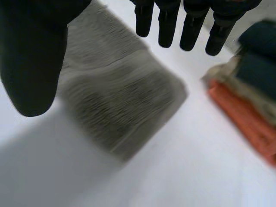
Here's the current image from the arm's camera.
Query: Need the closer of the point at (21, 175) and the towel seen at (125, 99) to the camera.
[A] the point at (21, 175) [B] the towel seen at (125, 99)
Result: A
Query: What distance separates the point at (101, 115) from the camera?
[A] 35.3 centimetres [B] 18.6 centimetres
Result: B
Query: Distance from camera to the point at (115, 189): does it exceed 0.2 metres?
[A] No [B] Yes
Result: A
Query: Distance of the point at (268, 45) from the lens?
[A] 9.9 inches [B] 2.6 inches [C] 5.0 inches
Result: A
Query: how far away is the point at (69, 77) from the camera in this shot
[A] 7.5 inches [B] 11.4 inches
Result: A
